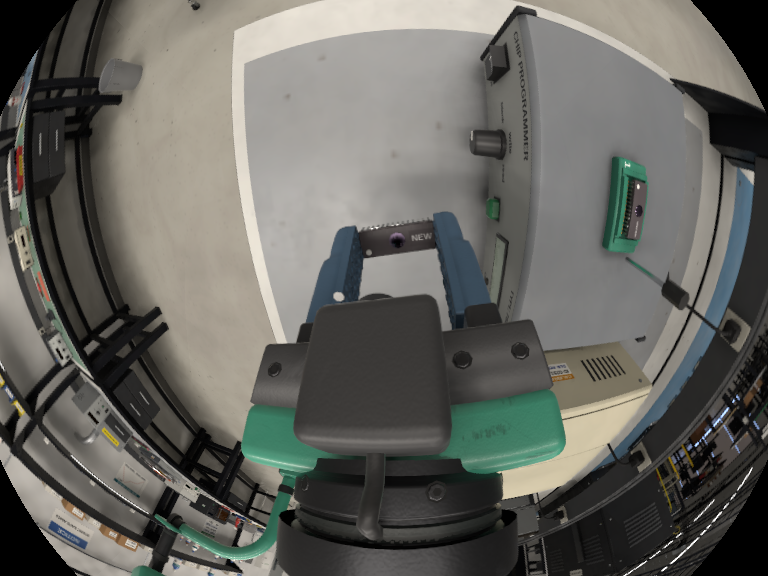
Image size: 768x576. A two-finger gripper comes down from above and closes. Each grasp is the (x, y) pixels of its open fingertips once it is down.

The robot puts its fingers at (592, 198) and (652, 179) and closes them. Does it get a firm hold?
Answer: Yes

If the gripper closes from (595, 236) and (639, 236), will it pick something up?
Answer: Yes

